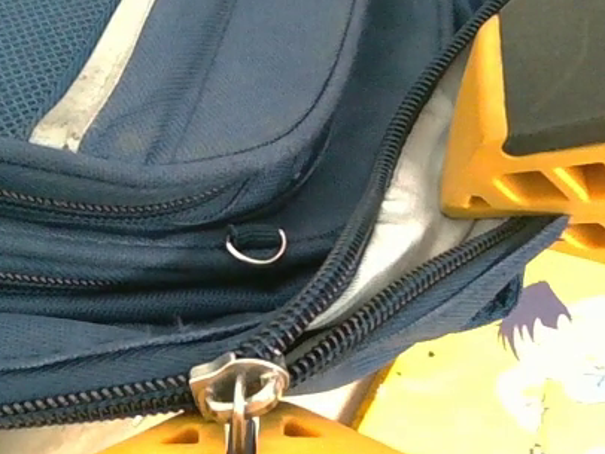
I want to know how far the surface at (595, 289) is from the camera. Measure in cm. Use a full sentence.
The surface at (595, 289) lies at roughly 25 cm from the camera.
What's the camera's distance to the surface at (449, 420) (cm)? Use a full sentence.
The range from the camera to the surface at (449, 420) is 21 cm.
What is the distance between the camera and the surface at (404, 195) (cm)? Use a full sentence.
In this image, the depth of the surface at (404, 195) is roughly 14 cm.
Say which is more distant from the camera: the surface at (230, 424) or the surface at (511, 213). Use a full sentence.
Of the surface at (230, 424) and the surface at (511, 213), the one farther from the camera is the surface at (511, 213).
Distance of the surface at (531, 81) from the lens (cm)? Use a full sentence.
The surface at (531, 81) sits 11 cm from the camera.
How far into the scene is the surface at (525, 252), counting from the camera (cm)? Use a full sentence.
The estimated depth of the surface at (525, 252) from the camera is 12 cm.
